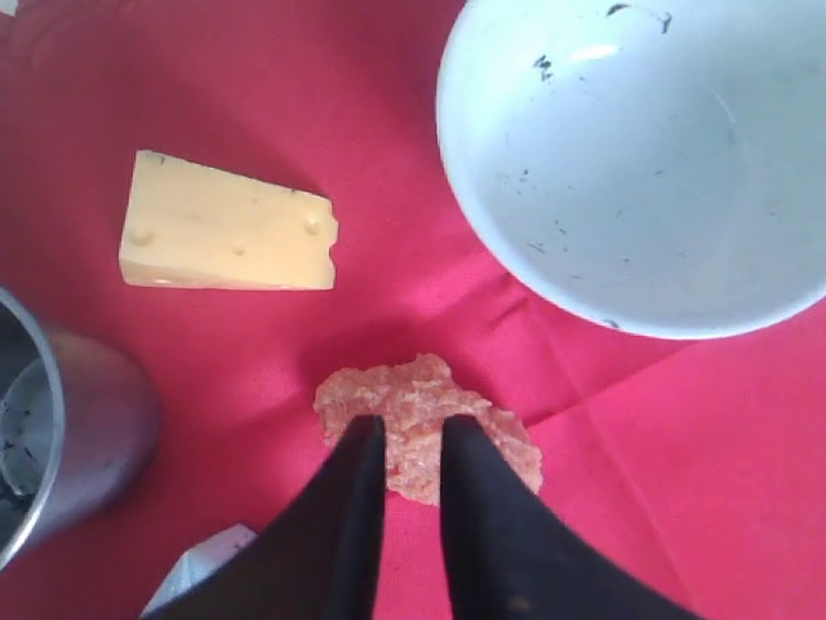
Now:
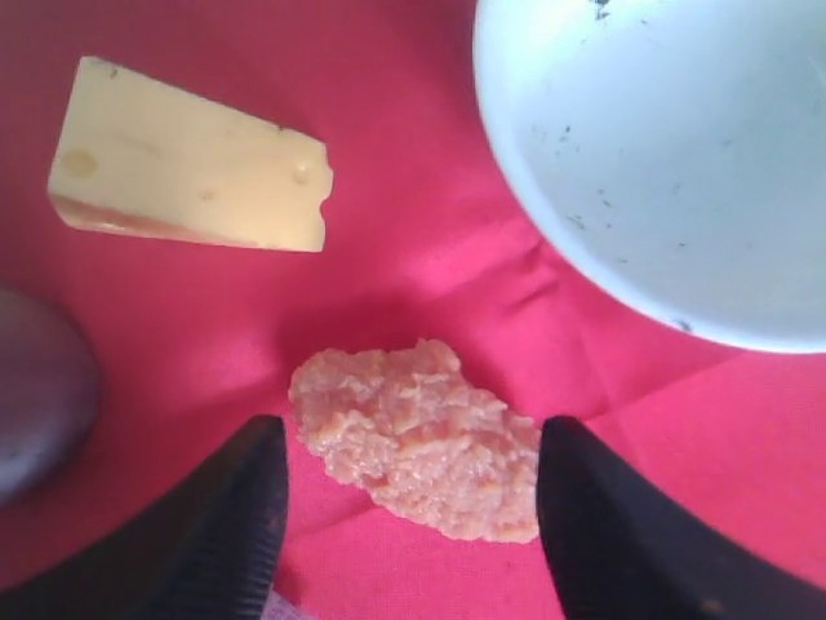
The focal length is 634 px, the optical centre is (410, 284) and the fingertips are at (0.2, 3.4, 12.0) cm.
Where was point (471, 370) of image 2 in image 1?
[461, 376]
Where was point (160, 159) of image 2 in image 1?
[202, 225]
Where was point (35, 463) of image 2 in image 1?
[120, 475]
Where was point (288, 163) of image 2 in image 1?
[301, 218]
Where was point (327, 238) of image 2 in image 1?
[336, 277]
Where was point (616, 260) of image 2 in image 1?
[569, 277]
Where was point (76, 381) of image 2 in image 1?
[145, 408]
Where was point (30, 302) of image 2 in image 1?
[106, 347]
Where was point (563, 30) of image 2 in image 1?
[515, 92]
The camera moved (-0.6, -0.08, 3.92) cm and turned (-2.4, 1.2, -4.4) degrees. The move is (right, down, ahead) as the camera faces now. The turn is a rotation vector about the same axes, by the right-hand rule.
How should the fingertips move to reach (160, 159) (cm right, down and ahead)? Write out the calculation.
In image 1: (202, 225)
Lens distortion: small
Without the rotation = (202, 225) rotated by (2.4, -1.2, 4.4) degrees = (192, 181)
Shift in x = 192 - 160 = 32 px
Pixels from centre = 192 - 410 = -218 px
Depth = (focal length * move right - pixels from centre * move ahead) / shift = (634 * (-0.6) - (-218) * 3.92) / 32 = (-380.4 - (-854.56)) / 32 = 474.16 / 32 = 14.8 cm
Right of the camera = (x - centre x) * depth / focal length = (160 - 410) * 14.8 / 634 = -5.8 cm
Down from the camera = (y - centre y) * depth / focal length = (159 - 284) * 14.8 / 634 = -2.9 cm
From the fingertips = (right, down, depth) - fingertips = (-5.8, -2.9, 14.8) - (0.2, 3.4, 12.0) = (-6.0, -6.3, 2.8) cm
If I closed now, would that point be between the fingertips? no
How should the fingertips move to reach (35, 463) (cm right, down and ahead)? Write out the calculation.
In image 1: (120, 475)
Lens distortion: small
Without the rotation = (120, 475) rotated by (2.4, -1.2, 4.4) degrees = (94, 425)
Shift in x = 94 - 35 = 59 px
Pixels from centre = 94 - 410 = -316 px
Depth = (focal length * move right - pixels from centre * move ahead) / shift = (634 * (-0.6) - (-316) * 3.92) / 59 = (-380.4 - (-1238.72)) / 59 = 858.32 / 59 = 14.5 cm
Right of the camera = (x - centre x) * depth / focal length = (35 - 410) * 14.5 / 634 = -8.6 cm
Down from the camera = (y - centre y) * depth / focal length = (463 - 284) * 14.5 / 634 = 4.1 cm
From the fingertips = (right, down, depth) - fingertips = (-8.6, 4.1, 14.5) - (0.2, 3.4, 12.0) = (-8.8, 0.7, 2.5) cm
If I closed now, would that point be between the fingertips? no
